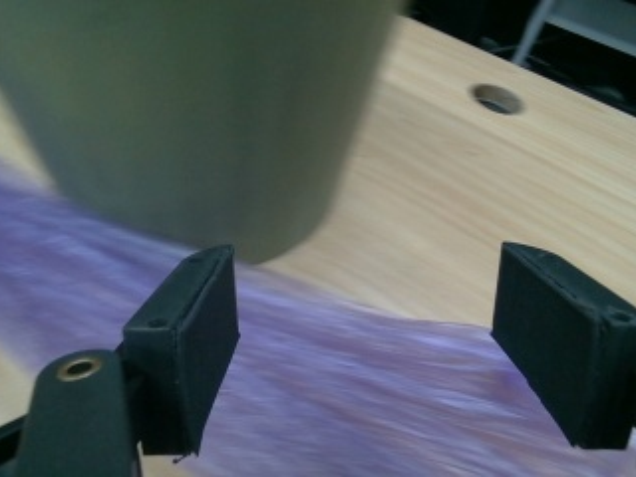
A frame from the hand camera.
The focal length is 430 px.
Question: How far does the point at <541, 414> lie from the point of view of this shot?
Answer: around 19.8cm

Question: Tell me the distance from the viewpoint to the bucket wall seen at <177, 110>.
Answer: around 14.7cm

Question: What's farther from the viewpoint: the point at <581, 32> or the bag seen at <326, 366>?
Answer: the point at <581, 32>

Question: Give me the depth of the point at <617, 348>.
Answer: around 6.5cm

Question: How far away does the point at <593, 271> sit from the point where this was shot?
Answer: around 26.3cm

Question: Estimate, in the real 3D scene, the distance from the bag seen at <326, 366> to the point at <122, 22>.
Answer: around 15.4cm

